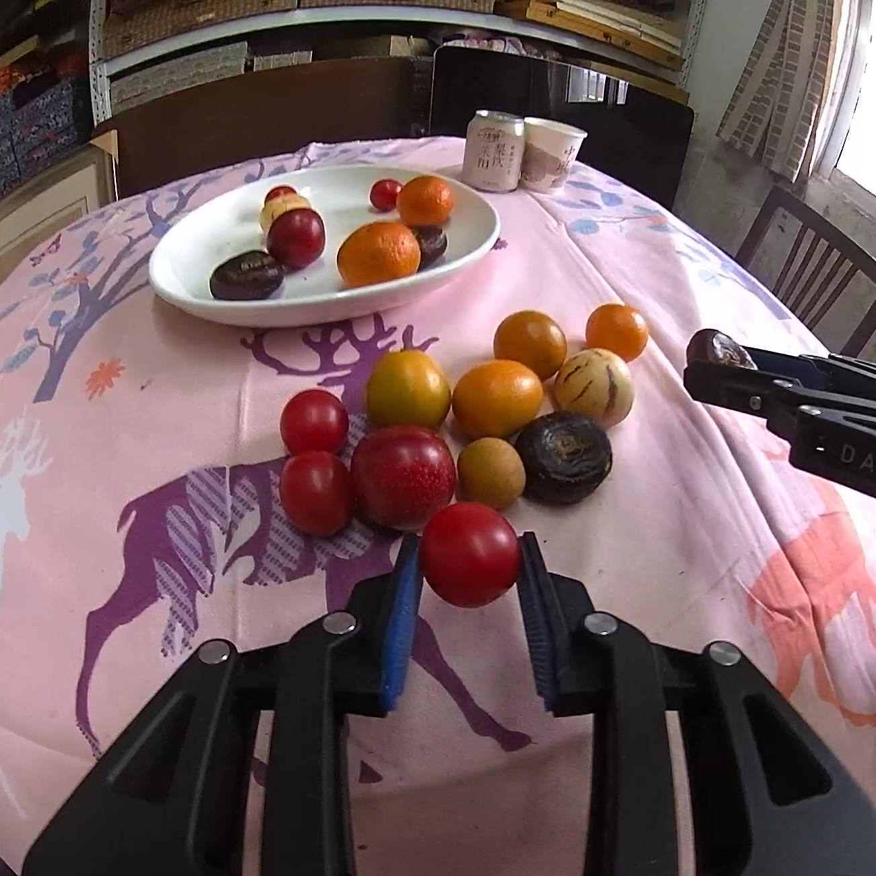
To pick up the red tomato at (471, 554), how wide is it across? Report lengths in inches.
1.1in
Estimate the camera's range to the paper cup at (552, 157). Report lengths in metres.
0.369m
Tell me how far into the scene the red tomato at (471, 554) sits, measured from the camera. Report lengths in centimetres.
10.5cm
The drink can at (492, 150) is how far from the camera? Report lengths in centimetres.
35.3cm
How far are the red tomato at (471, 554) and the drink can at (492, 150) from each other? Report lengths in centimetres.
41.7cm
